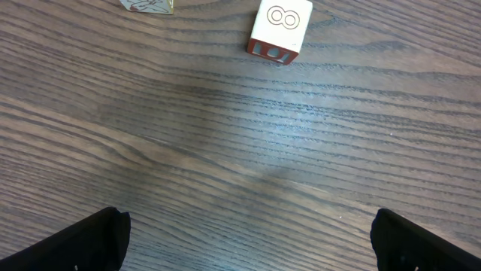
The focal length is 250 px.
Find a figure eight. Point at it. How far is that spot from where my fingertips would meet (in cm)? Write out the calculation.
Where the fingertips would meet: at (239, 223), depth ≈ 9.5 cm
Figure eight: at (279, 28), depth ≈ 14.2 cm
Forward = object depth − fingertip depth = 14.2 − 9.5 = 4.7 cm
Right of the fingertips ≈ 2.3 cm
Down from the fingertips ≈ -9.6 cm
Distance = √(forward² + right² + down²) = √(4.7² + 2.3² + (-9.6)²) = 10.9 cm
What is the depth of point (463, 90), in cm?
18.1
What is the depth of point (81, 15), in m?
0.16
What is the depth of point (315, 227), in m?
0.18
